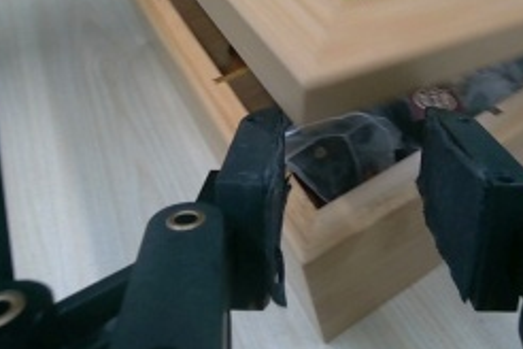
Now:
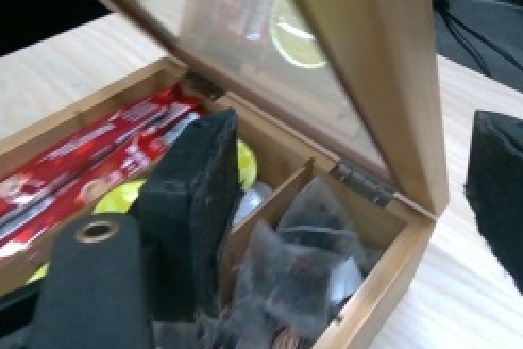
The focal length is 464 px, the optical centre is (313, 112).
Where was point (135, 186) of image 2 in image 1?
out of view
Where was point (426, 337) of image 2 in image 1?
out of view
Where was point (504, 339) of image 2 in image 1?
out of view
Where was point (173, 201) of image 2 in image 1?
on the gripper
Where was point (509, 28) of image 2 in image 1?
out of view
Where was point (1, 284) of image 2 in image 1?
out of view
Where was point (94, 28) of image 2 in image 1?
out of view
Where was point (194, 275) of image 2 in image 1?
on the gripper
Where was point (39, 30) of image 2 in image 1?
out of view
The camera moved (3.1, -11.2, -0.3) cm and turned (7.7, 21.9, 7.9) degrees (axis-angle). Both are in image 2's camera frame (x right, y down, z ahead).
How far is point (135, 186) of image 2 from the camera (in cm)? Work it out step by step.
Match in image 1: out of view, so can't triangulate
Depth by eye ≈ 25.6 cm
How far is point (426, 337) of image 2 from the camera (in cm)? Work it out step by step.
Match in image 1: out of view, so can't triangulate
Depth by eye ≈ 28.2 cm
